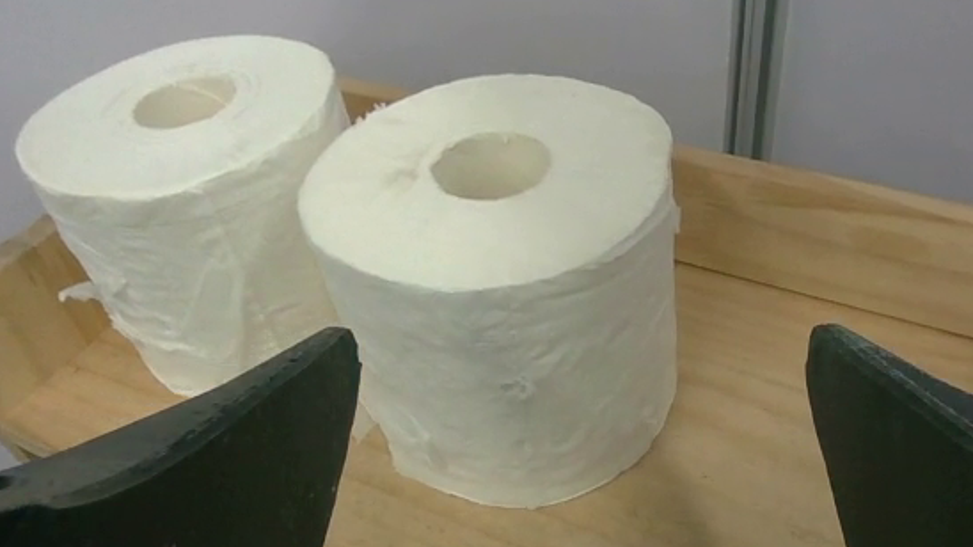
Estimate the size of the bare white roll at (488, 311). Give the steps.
Actual size ≈ 14.7 cm
Edges: (488, 77), (488, 503)
Size in pixels = 503 − 77 = 426 px
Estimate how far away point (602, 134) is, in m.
0.244
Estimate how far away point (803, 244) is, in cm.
31.1
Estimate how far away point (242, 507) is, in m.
0.099
